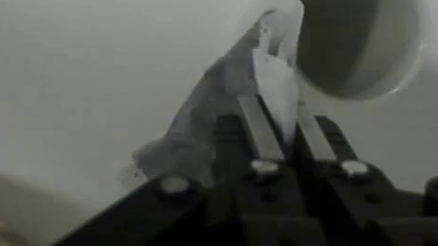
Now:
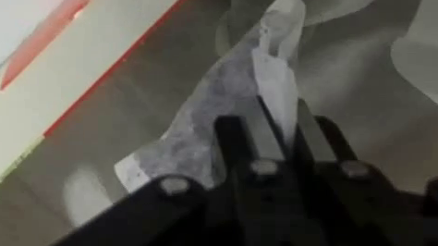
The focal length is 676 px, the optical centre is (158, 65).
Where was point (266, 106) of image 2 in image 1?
on the gripper
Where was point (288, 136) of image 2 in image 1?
on the gripper
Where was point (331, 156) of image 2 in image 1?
on the gripper
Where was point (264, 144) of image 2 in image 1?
on the gripper
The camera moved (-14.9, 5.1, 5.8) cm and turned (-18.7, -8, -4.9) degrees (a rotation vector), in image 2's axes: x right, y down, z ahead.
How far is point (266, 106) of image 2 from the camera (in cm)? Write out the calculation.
Same point in image 1: it moves with the camera, so can't triangulate
Depth: about 16.3 cm
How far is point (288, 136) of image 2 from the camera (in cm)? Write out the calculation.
Same point in image 1: it moves with the camera, so can't triangulate
Depth: about 15.2 cm
